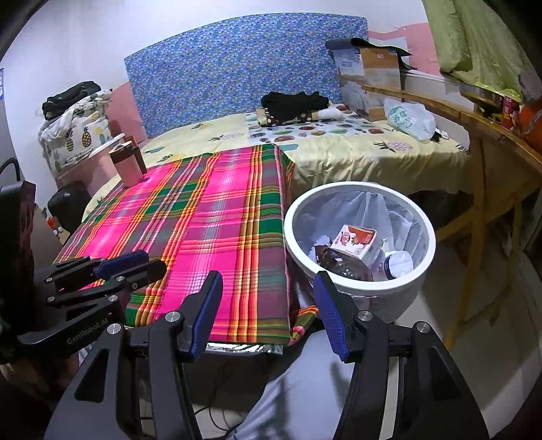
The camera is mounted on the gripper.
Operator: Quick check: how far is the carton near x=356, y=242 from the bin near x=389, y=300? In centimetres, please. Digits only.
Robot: 10.5
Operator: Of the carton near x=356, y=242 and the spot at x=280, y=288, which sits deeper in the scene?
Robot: carton near x=356, y=242
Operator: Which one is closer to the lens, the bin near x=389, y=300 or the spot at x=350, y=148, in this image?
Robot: bin near x=389, y=300
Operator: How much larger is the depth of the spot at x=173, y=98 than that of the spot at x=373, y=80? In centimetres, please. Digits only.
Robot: 41.1
